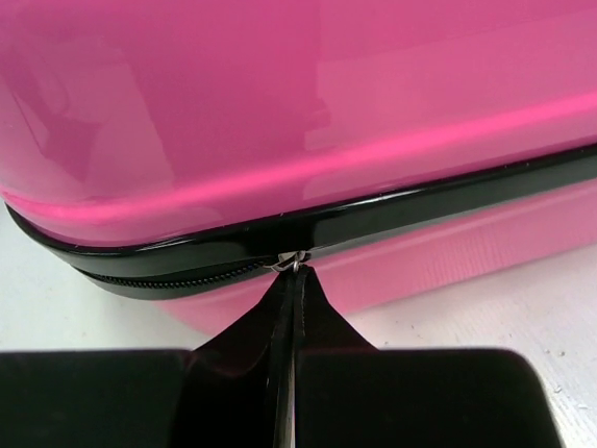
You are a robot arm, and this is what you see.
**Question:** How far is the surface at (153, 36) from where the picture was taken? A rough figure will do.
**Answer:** Around 8 centimetres.

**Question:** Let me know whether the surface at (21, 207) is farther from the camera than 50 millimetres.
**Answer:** Yes

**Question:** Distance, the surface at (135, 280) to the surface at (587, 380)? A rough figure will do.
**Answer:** Roughly 22 centimetres in a straight line.

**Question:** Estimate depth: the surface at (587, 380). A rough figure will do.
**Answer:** About 20 centimetres.

